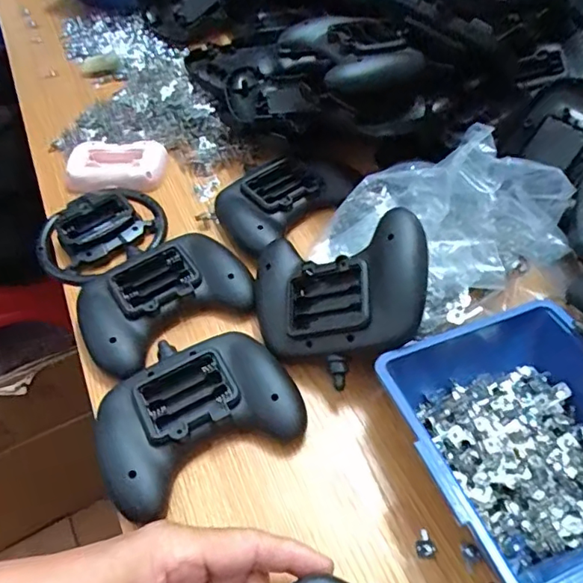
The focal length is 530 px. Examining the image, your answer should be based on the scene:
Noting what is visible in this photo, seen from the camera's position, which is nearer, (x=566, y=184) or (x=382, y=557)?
(x=382, y=557)

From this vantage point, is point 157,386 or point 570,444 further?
point 157,386

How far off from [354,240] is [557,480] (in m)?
0.19

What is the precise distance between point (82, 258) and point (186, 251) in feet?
0.28

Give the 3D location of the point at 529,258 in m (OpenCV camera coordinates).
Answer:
(0.166, -0.023, 0.373)

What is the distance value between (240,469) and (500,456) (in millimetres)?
150

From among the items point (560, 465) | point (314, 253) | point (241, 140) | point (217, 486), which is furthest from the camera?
point (241, 140)

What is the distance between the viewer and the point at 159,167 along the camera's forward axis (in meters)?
0.47

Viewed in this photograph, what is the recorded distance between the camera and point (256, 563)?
25.2cm

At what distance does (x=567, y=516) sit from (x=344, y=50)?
34.3 centimetres

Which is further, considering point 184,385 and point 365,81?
point 365,81

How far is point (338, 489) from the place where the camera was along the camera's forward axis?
31.1 centimetres

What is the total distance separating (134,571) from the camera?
0.23 metres

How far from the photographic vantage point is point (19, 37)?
64.6cm

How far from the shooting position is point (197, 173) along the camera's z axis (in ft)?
1.58

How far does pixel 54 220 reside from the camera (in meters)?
0.44

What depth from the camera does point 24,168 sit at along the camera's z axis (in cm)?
61.4

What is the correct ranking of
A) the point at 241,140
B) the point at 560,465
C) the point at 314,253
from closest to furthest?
the point at 560,465 < the point at 314,253 < the point at 241,140

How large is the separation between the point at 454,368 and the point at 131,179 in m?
0.31

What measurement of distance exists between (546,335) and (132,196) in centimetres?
34.4

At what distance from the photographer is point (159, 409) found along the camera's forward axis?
1.066ft

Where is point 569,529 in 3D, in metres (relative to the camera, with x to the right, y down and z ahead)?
(0.138, 0.118, 0.265)

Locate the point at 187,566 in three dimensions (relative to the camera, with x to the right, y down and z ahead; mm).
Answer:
(-46, 121, 235)
